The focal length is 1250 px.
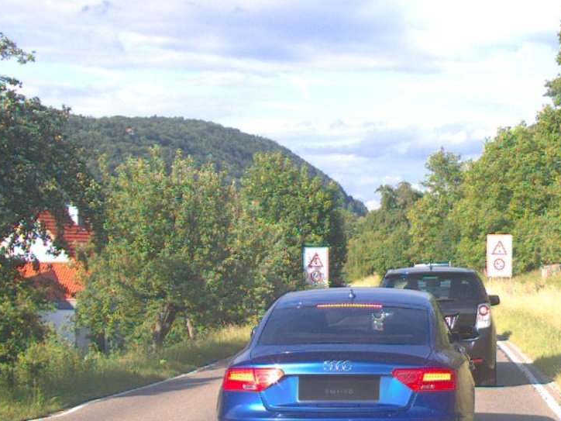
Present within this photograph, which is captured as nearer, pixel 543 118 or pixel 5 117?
pixel 5 117

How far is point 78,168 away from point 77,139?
3.44 feet

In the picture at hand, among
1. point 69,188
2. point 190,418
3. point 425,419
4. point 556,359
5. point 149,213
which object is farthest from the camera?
point 149,213

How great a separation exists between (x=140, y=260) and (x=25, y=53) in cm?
2226

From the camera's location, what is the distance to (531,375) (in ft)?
61.9

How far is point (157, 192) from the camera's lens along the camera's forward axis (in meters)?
41.1

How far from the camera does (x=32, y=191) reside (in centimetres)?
2272

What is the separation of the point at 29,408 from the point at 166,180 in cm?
2675

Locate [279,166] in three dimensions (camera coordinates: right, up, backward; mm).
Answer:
(-35, 2391, -72264)

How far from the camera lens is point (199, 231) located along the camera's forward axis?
135ft

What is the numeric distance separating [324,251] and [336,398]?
57927 mm

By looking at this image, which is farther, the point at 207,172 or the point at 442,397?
the point at 207,172

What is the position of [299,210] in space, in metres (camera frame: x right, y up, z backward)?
(1.07, -0.02, -70.98)

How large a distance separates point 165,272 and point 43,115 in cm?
1808

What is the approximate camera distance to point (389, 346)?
8.14 m

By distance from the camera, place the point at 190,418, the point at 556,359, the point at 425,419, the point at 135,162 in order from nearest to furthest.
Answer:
the point at 425,419 < the point at 190,418 < the point at 556,359 < the point at 135,162

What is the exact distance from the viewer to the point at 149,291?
41.9 meters

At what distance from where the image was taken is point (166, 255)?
4076 centimetres

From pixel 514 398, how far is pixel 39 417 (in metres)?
5.69

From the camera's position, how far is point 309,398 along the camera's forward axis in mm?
8153

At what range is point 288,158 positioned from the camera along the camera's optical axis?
7326 centimetres

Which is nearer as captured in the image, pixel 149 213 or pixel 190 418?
pixel 190 418

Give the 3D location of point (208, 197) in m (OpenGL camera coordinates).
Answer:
(-2.28, 0.38, -41.10)
